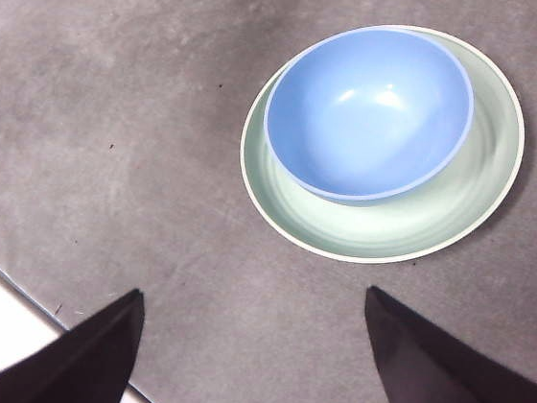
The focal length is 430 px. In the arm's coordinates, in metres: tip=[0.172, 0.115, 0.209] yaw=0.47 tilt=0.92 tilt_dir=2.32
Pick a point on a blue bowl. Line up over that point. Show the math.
Blue bowl: pixel (368, 110)
Where the gripper would land: (352, 377)
Error right in the image ≈ 0.035 m
Error up in the image ≈ 0.204 m
Image right, in the arm's axes = (cos(yaw), sin(yaw)) = (cos(0.47), sin(0.47)) = (0.892, 0.453)
Image up, in the arm's axes = (-sin(yaw), cos(yaw)) = (-0.453, 0.892)
Move = error right × image right + error up × image up = 0.035 × (0.892, 0.453) + 0.204 × (-0.453, 0.892) = (-0.061, 0.198) m
New position = tip + move = (0.172, 0.115) + (-0.061, 0.198) = (0.111, 0.313) m
Distance to move = √((-0.061)² + 0.198²) = 0.207 m
Lined up to begin with (within 0.02 m)? 0.207 ≥ 0.02, so no
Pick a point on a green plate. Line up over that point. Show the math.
Green plate: pixel (411, 225)
Where the gripper would land: (352, 377)
Error right in the image ≈ 0.052 m
Error up in the image ≈ 0.098 m
Image right, in the arm's axes = (cos(yaw), sin(yaw)) = (cos(0.47), sin(0.47)) = (0.892, 0.453)
Image up, in the arm's axes = (-sin(yaw), cos(yaw)) = (-0.453, 0.892)
Move = error right × image right + error up × image up = 0.052 × (0.892, 0.453) + 0.098 × (-0.453, 0.892) = (0.002, 0.111) m
New position = tip + move = (0.172, 0.115) + (0.002, 0.111) = (0.174, 0.226) m
Distance to move = √(0.002² + 0.111²) = 0.111 m
Lined up to begin with (within 0.02 m)? 0.111 ≥ 0.02, so no
